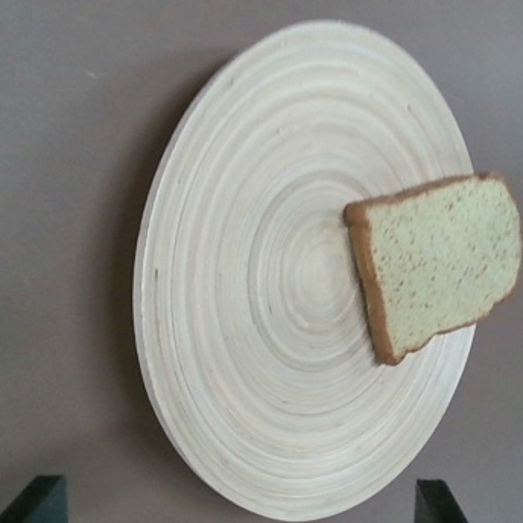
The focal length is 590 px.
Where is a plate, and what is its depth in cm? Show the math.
Position in the image: (272, 399)
Edges: (300, 25), (305, 519)
Span in pixels = sqrt((305 - 300)**2 + (519 - 25)**2) = 494 px
Physical span ~ 28.3 cm
Depth = focal length * physical span / span in pixels = 590 * 28.3 / 494 = 33.8 cm
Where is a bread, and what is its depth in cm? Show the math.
Position in the image: (435, 245)
Edges: (422, 186), (457, 327)
Span in pixels = sqrt((457 - 422)**2 + (327 - 186)**2) = 145 px
Physical span ~ 10.6 cm
Depth = focal length * physical span / span in pixels = 590 * 10.6 / 145 = 43.1 cm
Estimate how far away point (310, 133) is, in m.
0.354
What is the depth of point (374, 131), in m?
0.392
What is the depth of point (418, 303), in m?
0.409
